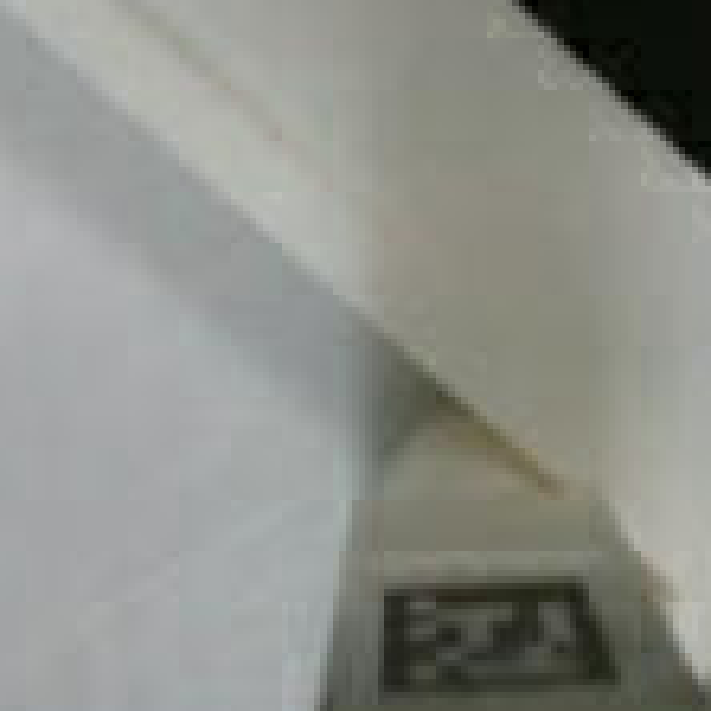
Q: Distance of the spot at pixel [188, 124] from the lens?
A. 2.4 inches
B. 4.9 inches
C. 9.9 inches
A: B
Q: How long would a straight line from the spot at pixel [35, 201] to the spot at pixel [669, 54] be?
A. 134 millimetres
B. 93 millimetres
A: B
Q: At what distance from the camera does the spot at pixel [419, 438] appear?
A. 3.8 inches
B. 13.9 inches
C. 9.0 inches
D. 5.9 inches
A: D
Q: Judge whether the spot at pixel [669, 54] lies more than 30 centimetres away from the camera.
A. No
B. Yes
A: A
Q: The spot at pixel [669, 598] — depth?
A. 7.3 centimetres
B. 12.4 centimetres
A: B
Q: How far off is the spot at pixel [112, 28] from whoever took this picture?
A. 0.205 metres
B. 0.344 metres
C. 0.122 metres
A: C
